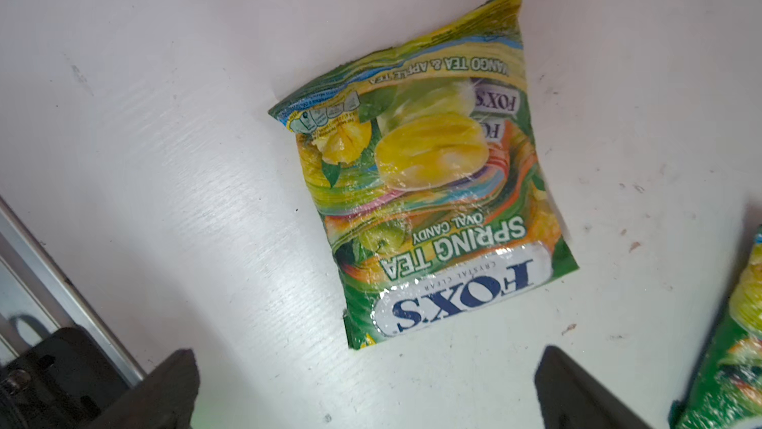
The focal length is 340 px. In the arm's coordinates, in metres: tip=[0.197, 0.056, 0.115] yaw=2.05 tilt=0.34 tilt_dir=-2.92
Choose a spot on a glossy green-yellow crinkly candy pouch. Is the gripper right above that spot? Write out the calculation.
Glossy green-yellow crinkly candy pouch: at (410, 125)
Spot straight below the gripper: (343, 261)
Error right in the picture ~ 0.031 m
Error up in the picture ~ 0.063 m
Picture right, in the arm's axes = (cos(yaw), sin(yaw)) = (cos(2.05), sin(2.05)) = (-0.461, 0.887)
Picture up, in the arm's axes = (-sin(yaw), cos(yaw)) = (-0.887, -0.461)
Move = error right * picture right + error up * picture up = 0.031 * (-0.461, 0.887) + 0.063 * (-0.887, -0.461) = (-0.070, -0.002) m
Target = tip + move = (0.197, 0.056) + (-0.070, -0.002) = (0.127, 0.054) m
Length of the move = sqrt((-0.070)**2 + (-0.002)**2) = 0.070 m
Lined up (within 0.02 m)? 0.070 >= 0.02, so no
